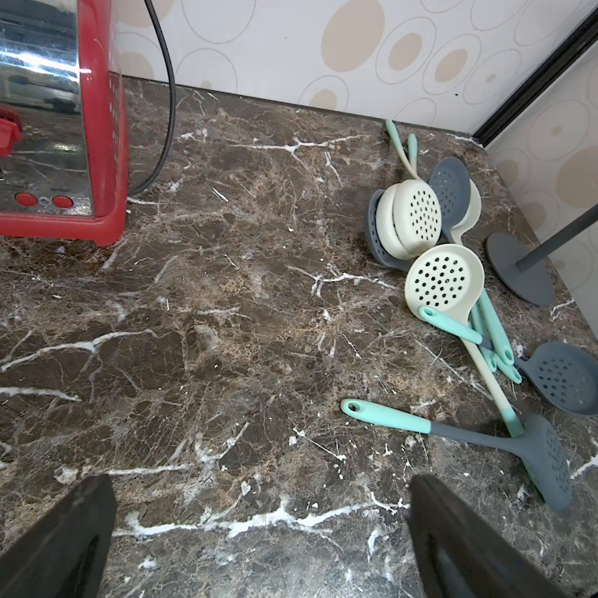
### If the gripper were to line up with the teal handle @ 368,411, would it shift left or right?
right

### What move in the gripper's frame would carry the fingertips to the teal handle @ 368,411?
11.9 cm to the right, 17.9 cm down, 21.2 cm forward

